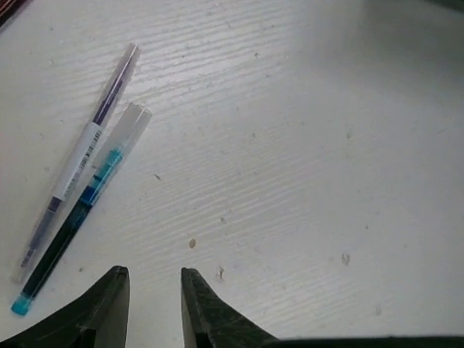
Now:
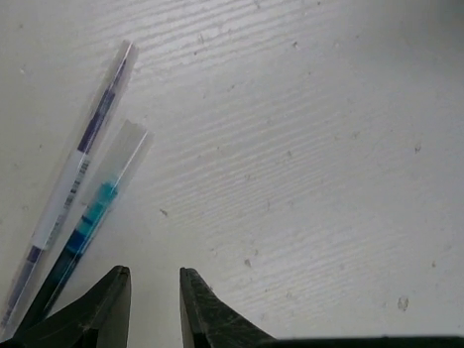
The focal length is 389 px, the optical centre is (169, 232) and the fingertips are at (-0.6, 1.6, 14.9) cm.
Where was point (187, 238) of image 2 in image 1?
[176, 198]
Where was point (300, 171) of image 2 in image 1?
[262, 149]
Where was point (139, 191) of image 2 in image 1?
[138, 160]
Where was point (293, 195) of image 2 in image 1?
[258, 168]
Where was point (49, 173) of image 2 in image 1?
[68, 140]
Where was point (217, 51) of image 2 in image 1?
[199, 56]
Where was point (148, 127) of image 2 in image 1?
[147, 108]
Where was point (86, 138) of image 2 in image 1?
[100, 113]
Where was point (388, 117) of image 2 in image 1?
[327, 111]
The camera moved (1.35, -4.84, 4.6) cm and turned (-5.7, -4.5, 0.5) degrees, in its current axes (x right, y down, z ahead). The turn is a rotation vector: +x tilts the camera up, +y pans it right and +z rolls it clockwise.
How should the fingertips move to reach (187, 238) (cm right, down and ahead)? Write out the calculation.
In image 1: (176, 198)
Lens distortion: small
Without the rotation = (176, 198) rotated by (5.7, 4.5, -0.5) degrees = (207, 158)
Disparity in y = 158 − 238 = -80 px
Pixels from centre = 158 − 232 = -74 px
Depth = (focal length × move down − pixels from centre × move ahead) / disparity = (389 × (-4.84) − (-74) × 4.6) / (-80) = (-1882.76 − (-340.4)) / (-80) = -1542.36 / (-80) = 19.3 cm
Right of the camera = (x − centre x) × depth / focal length = (187 − 169) × 19.3 / 389 = 0.9 cm
Down from the camera = (y − centre y) × depth / focal length = (238 − 232) × 19.3 / 389 = 0.3 cm
Offset = (right, down, depth) − fingertips = (0.9, 0.3, 19.3) − (-0.6, 1.6, 14.9) = (1.5, -1.3, 4.4) cm
If I closed now, would that point be between the fingertips? no
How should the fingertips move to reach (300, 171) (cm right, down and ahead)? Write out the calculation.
In image 1: (262, 149)
Lens distortion: small
Without the rotation = (262, 149) rotated by (5.7, 4.5, -0.5) degrees = (297, 104)
Disparity in y = 104 − 171 = -67 px
Pixels from centre = 104 − 232 = -128 px
Depth = (focal length × move down − pixels from centre × move ahead) / disparity = (389 × (-4.84) − (-128) × 4.6) / (-67) = (-1882.76 − (-588.8)) / (-67) = -1293.96 / (-67) = 19.3 cm
Right of the camera = (x − centre x) × depth / focal length = (300 − 169) × 19.3 / 389 = 6.5 cm
Down from the camera = (y − centre y) × depth / focal length = (171 − 232) × 19.3 / 389 = -3.0 cm
Offset = (right, down, depth) − fingertips = (6.5, -3.0, 19.3) − (-0.6, 1.6, 14.9) = (7.1, -4.6, 4.4) cm
If I closed now, would that point be between the fingertips? no
